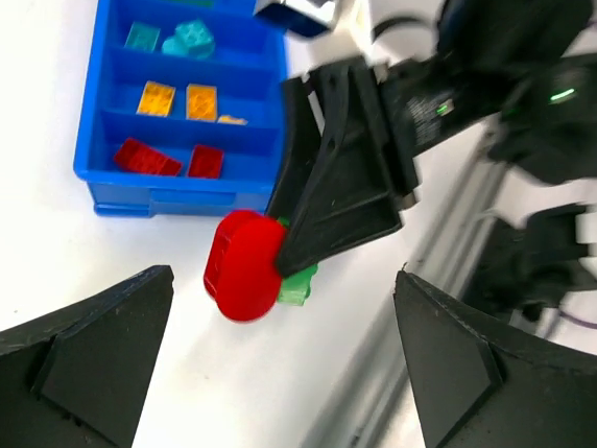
> what is distance of the spot at 200,386 to the camera
(1) 38 cm
(2) 72 cm
(1) 38 cm
> Which is farther from the spot the photo was taken from, the spot at 286,231 or the spot at 128,414?
(1) the spot at 128,414
(2) the spot at 286,231
(2) the spot at 286,231
> How far away from the viewer does the spot at 313,207 sit?
(1) 92 cm
(2) 46 cm
(3) 183 cm
(4) 23 cm
(4) 23 cm
> Any idea how far the spot at 311,297 is from the spot at 313,207?
(1) 23 cm
(2) 11 cm
(3) 47 cm
(4) 6 cm
(1) 23 cm
> I'd like to know which is nearer the camera: the spot at 358,324 or the spot at 0,243.
(1) the spot at 0,243
(2) the spot at 358,324
(1) the spot at 0,243
> How far from the camera would you say the spot at 311,297 is?
(1) 84 cm
(2) 44 cm
(3) 161 cm
(4) 305 cm
(2) 44 cm
